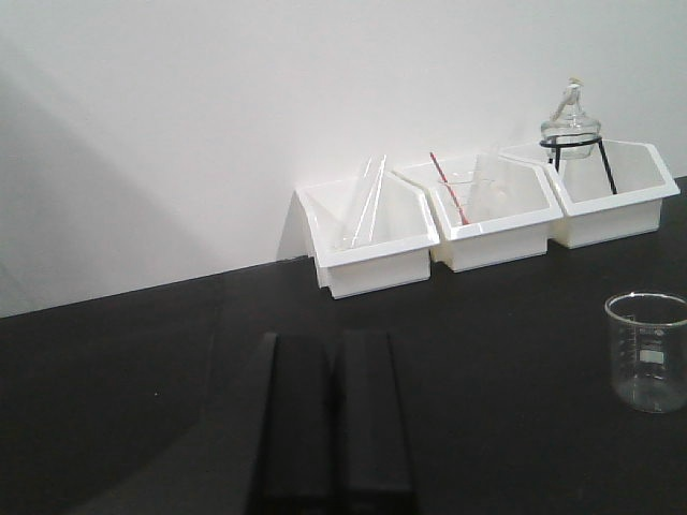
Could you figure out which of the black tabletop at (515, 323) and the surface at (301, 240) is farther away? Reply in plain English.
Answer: The surface at (301, 240) is further.
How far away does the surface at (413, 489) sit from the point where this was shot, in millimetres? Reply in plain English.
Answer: Roughly 73 millimetres from the viewpoint.
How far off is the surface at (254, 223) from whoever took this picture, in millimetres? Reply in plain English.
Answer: 836 millimetres or so.
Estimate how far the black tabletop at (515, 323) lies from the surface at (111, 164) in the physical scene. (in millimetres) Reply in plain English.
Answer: About 594 millimetres apart.
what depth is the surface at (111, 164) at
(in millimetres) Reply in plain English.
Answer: Maybe 779 millimetres.
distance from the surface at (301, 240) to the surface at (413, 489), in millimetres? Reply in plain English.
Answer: Around 784 millimetres, point to point.
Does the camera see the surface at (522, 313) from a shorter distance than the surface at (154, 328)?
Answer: Yes
